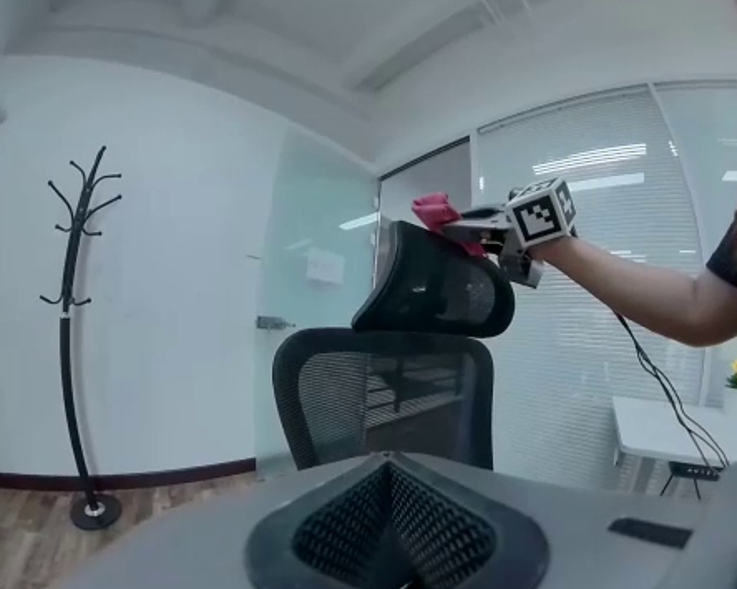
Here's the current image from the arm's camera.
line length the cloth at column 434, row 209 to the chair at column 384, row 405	13.0 in
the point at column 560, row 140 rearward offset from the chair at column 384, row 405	27.9 in
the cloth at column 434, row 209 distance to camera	15.8 in
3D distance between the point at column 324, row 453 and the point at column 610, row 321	49.3 in
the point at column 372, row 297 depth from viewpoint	11.8 in
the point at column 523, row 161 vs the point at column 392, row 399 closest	the point at column 392, row 399
